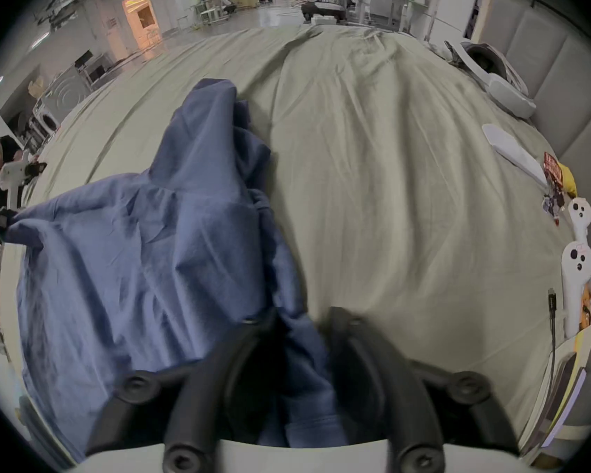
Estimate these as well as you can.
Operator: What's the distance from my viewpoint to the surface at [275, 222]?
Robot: about 4.9 inches
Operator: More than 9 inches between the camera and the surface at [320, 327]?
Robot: nope
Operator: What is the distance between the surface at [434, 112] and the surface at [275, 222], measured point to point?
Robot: about 8.7 inches
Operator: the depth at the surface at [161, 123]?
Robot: about 6.9 inches
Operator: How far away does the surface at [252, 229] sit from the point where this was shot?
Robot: about 4.6 inches
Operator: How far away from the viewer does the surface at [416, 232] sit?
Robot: about 4.6 inches
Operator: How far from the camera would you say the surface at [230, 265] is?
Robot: about 4.3 inches
